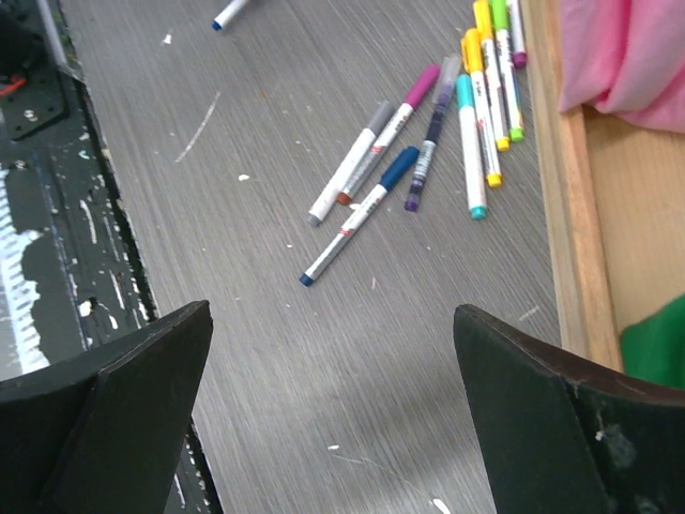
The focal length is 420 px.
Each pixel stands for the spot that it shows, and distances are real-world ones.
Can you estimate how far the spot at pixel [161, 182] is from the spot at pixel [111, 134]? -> 8.5 cm
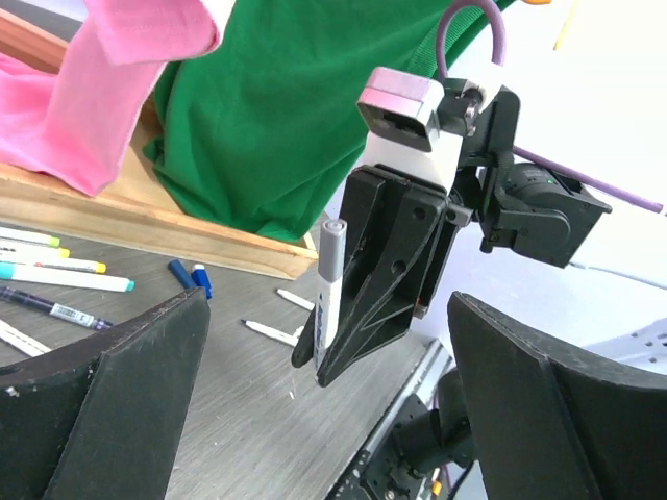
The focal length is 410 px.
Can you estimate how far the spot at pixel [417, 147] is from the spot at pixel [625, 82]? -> 54.8 cm
